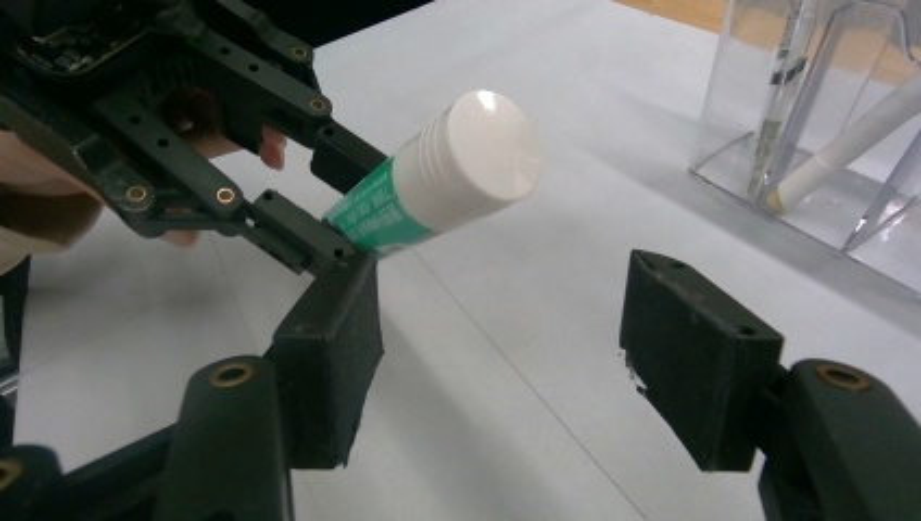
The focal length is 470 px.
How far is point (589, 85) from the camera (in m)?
0.336
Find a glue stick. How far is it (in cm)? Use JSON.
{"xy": [461, 170], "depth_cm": 9.8}
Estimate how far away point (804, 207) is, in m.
0.210
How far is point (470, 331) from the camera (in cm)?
21.2
